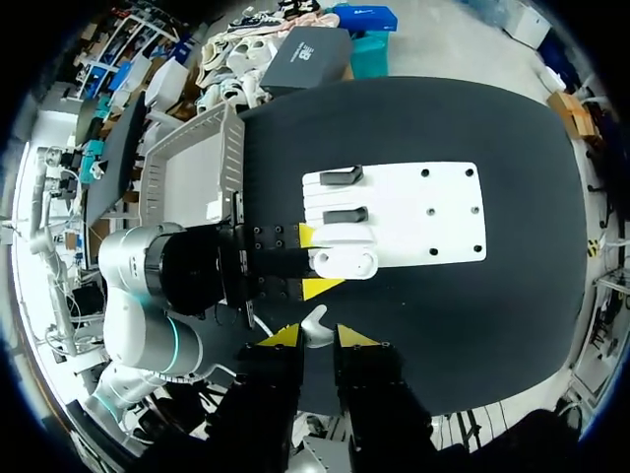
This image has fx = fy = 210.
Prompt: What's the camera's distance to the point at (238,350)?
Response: 16.6 inches

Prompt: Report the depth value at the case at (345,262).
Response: 6.2 inches

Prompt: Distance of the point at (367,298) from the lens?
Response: 12.9 inches

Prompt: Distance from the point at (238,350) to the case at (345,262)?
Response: 16.1 inches

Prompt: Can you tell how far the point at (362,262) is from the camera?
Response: 6.1 inches

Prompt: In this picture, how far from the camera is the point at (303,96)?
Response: 13.1 inches

